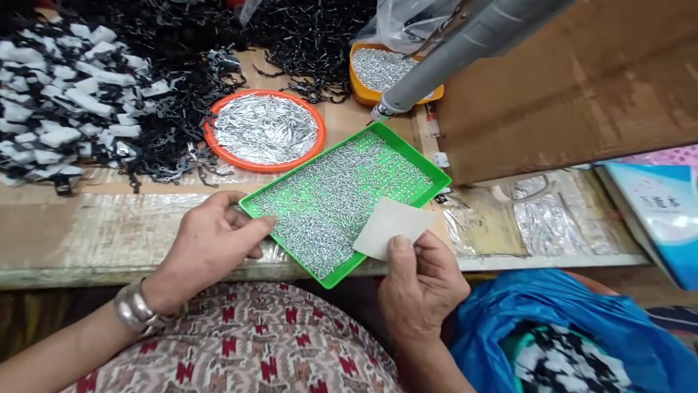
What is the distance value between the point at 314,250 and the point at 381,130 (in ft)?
0.774

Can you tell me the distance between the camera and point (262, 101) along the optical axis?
30.8 cm

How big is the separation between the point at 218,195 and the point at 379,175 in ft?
0.706

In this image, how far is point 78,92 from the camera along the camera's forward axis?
0.201 meters

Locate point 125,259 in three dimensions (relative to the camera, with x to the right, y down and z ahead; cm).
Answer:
(-22.7, 8.8, 23.6)

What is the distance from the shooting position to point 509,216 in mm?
470

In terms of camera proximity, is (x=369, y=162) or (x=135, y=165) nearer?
(x=135, y=165)

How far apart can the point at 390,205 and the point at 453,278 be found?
9.3 centimetres

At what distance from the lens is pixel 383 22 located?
0.978 feet

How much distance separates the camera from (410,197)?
377 millimetres

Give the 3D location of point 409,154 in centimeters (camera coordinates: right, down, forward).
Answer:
(8.6, -8.2, 38.7)

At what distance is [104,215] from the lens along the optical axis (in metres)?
0.234

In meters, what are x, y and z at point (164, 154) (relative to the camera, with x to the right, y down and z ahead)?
(-0.212, -0.061, 0.250)

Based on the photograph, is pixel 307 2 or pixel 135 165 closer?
pixel 135 165

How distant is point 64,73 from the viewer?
0.629ft

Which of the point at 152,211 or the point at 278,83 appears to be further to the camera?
the point at 278,83

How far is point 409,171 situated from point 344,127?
12.9 cm

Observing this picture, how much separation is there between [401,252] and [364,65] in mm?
336

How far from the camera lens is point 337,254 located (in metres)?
0.310

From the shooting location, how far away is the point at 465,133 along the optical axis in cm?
37.9

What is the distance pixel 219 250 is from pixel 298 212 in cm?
11.6
